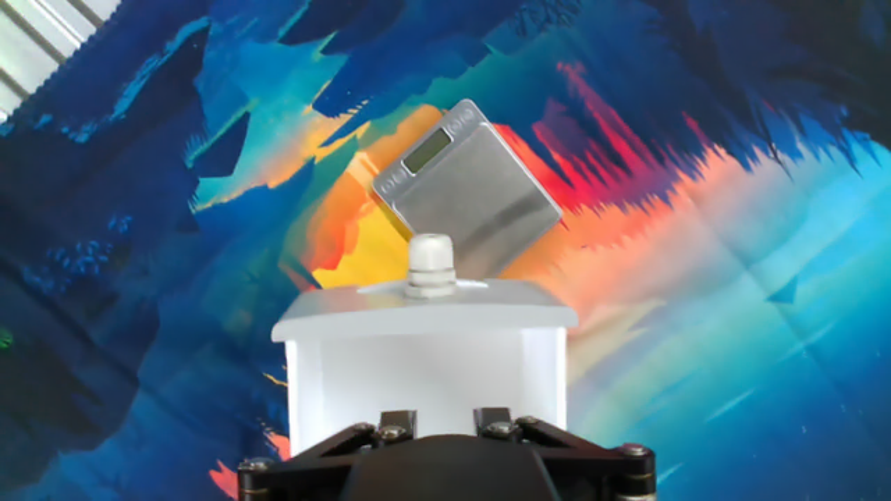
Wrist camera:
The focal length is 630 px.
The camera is 53.7 cm above the table.
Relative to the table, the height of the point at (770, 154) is 0.0 cm.
